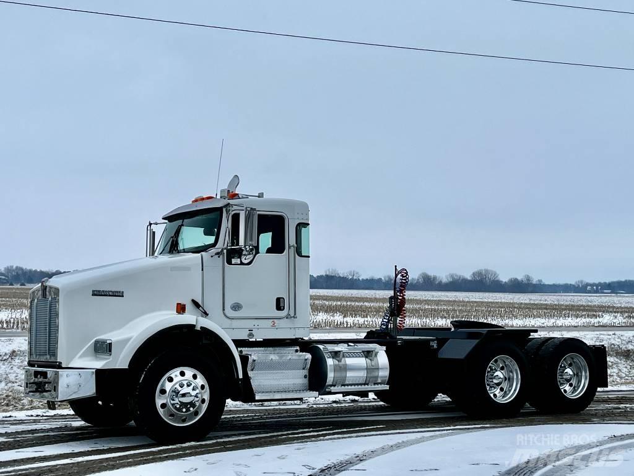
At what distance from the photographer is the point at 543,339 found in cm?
1344

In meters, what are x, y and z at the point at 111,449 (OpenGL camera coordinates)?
(-2.42, -2.49, -9.16)

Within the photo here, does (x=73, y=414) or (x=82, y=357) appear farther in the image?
(x=73, y=414)

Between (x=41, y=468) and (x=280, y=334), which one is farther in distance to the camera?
(x=280, y=334)

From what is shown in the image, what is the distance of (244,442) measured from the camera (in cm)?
954

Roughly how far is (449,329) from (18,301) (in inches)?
1603

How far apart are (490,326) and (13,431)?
7733 millimetres

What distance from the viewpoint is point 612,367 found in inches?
915

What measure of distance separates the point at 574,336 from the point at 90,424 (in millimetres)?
21379

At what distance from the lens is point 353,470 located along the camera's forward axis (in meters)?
7.72

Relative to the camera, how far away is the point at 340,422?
38.0 ft

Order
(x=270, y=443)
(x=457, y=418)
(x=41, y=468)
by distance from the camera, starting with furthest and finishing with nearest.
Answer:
(x=457, y=418) → (x=270, y=443) → (x=41, y=468)

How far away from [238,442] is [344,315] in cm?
3336

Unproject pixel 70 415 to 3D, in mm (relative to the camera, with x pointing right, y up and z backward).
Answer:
(-4043, -2914, -12797)

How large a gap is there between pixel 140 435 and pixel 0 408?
217 inches

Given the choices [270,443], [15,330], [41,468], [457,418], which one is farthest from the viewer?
[15,330]

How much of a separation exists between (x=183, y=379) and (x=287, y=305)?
76.6 inches

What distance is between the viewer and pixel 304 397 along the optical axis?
10.6 metres

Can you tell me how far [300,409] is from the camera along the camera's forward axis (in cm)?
1320

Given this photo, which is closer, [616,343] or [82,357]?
[82,357]

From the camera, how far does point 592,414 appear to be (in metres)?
12.8

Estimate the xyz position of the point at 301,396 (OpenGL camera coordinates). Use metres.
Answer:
(-0.21, -2.14, -10.53)

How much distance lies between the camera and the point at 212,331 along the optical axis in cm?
990
